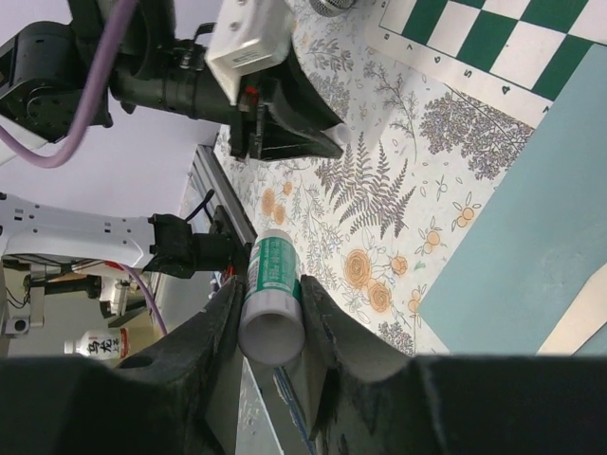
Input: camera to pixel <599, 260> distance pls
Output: 9.6 in
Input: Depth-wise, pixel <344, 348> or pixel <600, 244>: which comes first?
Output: pixel <344, 348>
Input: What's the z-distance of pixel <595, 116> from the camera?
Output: 9.9 in
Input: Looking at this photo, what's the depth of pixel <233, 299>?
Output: 4.6 in
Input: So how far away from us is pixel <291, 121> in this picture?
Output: 12.9 in
